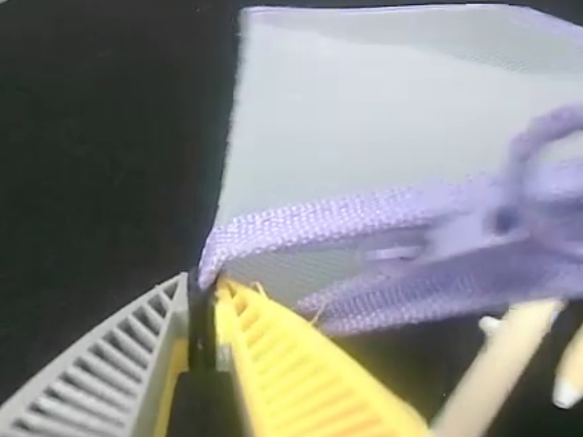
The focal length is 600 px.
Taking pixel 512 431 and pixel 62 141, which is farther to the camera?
pixel 62 141

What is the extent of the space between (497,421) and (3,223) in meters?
0.230

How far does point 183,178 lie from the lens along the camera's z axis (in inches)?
11.20

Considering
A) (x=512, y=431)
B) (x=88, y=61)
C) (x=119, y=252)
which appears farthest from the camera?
(x=88, y=61)

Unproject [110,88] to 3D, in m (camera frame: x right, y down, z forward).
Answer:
(-0.104, -0.075, 0.341)

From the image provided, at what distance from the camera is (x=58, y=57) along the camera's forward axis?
37.1 cm

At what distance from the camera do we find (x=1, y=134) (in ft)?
1.081

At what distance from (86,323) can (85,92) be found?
6.25 inches

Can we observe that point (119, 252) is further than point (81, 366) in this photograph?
Yes

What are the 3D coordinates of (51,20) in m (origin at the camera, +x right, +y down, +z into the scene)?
(-0.164, -0.135, 0.400)

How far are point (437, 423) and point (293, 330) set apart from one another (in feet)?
0.333

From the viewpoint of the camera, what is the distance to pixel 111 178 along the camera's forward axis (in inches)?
11.51

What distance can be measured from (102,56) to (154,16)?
4.5 centimetres

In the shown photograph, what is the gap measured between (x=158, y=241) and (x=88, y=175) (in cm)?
6.4

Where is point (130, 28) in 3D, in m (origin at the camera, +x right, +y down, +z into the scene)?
(-0.103, -0.122, 0.379)

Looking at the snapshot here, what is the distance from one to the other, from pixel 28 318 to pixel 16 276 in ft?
0.084

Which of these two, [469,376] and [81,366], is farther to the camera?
[469,376]

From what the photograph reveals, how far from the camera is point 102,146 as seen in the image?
1.012ft

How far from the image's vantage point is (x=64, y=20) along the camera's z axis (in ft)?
1.303

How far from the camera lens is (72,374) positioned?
9.9 cm

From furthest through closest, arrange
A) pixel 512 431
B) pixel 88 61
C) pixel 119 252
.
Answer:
pixel 88 61 → pixel 119 252 → pixel 512 431

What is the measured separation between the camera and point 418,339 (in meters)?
0.210

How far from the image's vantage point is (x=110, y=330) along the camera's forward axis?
113 millimetres
